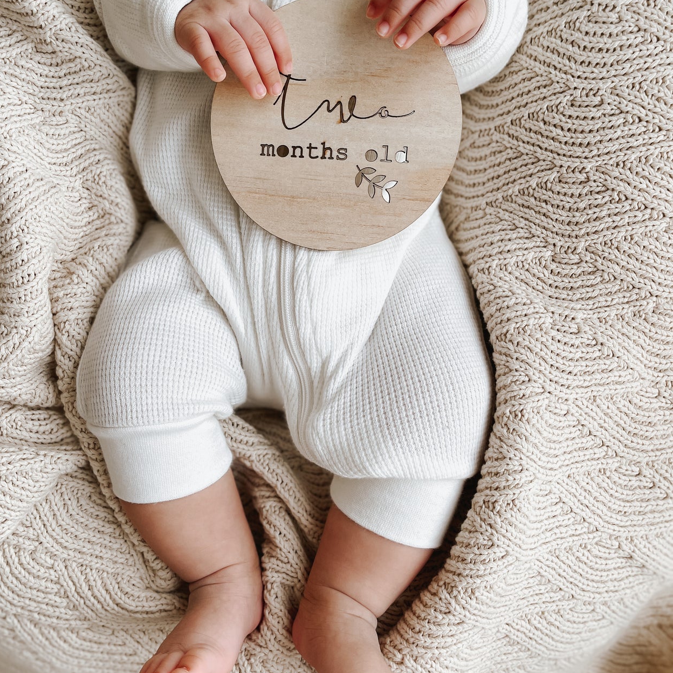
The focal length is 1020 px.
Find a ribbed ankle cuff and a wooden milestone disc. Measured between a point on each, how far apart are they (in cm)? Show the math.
Ribbed ankle cuff: at (164, 458), depth ≈ 40.9 cm
Wooden milestone disc: at (340, 130), depth ≈ 41.2 cm
Gap across the image ≈ 14.9 cm
Depth gap = 41.2 - 40.9 = 0.3 cm
Total distance = √(gap across the image² + depth gap²) = √(14.9² + 0.3²) = 14.9 cm
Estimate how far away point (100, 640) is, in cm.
44.3
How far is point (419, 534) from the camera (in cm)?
41.1
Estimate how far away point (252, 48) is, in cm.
40.0
